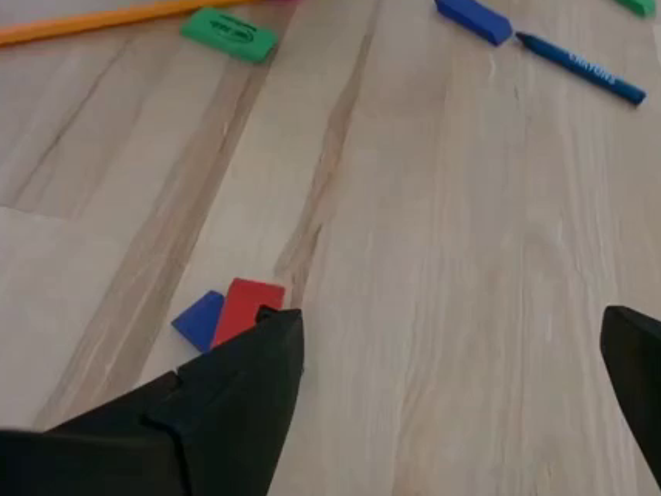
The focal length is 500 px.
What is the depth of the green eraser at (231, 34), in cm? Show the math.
True size ≈ 4.6 cm
Edges: (190, 18), (271, 51)
Size in pixels = sqrt((271 - 190)^2 + (51 - 18)^2) = 87 px
Distance from the camera = focal length * true size / size in pixels = 500 * 4.6 / 87 = 26.4 cm
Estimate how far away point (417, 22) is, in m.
0.30
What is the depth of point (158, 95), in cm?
23.7
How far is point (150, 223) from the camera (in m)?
0.20
